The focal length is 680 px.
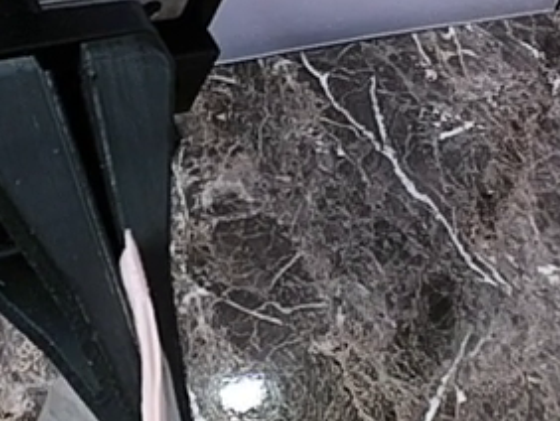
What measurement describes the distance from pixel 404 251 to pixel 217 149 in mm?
171

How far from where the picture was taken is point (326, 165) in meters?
0.546

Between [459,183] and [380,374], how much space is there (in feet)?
0.589

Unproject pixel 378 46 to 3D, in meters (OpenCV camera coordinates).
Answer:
(0.097, -0.154, 0.637)

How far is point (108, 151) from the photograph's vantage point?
122mm

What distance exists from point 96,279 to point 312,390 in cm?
33.9

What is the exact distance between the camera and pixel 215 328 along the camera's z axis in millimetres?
455

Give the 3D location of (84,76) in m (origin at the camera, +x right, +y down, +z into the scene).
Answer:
(-0.037, -0.025, 0.123)

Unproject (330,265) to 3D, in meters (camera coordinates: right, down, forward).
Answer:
(0.037, 0.039, 0.492)

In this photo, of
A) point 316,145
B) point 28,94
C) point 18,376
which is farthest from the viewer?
point 316,145

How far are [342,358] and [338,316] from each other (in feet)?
0.103

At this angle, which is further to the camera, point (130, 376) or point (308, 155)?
point (308, 155)

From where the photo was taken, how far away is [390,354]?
452 mm

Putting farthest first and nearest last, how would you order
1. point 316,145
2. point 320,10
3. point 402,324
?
point 320,10, point 316,145, point 402,324

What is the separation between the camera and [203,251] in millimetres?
492

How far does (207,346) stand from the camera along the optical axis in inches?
17.64

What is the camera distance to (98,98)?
12.2cm

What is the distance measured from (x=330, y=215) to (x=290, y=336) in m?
0.105

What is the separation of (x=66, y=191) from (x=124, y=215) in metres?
0.012

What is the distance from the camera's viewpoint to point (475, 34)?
0.655 m

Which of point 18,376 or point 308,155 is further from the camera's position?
point 308,155

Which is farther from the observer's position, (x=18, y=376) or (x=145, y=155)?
(x=18, y=376)

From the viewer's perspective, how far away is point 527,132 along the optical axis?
0.580 m
